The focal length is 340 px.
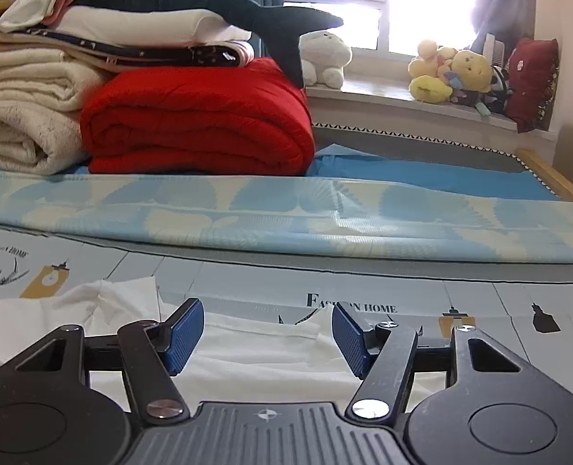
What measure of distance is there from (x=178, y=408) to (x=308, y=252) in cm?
49.8

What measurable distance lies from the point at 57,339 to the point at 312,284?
432 mm

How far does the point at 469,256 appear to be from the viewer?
55.0 cm

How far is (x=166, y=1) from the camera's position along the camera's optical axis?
760 mm

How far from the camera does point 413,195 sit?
2.382 feet

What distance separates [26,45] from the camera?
2.291 ft

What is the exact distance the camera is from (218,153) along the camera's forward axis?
0.757 m

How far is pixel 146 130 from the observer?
0.729m

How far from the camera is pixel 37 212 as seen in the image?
0.613m

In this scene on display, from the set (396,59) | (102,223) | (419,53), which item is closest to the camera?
(102,223)

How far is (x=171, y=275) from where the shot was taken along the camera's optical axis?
0.493 m

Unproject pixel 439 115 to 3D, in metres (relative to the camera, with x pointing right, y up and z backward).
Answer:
(0.535, 0.401, -1.098)

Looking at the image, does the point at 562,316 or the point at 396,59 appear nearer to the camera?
the point at 562,316

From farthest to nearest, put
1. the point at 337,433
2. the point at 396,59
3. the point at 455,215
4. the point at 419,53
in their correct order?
the point at 396,59 > the point at 419,53 > the point at 455,215 > the point at 337,433

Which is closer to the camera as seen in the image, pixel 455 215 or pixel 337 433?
pixel 337 433

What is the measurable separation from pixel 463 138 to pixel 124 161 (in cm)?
109.4

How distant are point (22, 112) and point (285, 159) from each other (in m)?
0.710

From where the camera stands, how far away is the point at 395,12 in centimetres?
162.9

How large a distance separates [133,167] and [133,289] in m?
0.446

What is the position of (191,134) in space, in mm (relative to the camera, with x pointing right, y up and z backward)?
(-206, 213, -730)

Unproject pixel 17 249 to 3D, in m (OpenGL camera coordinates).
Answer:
(-0.487, -0.033, -0.506)

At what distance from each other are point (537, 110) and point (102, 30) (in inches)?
56.02

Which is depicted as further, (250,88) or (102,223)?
(250,88)
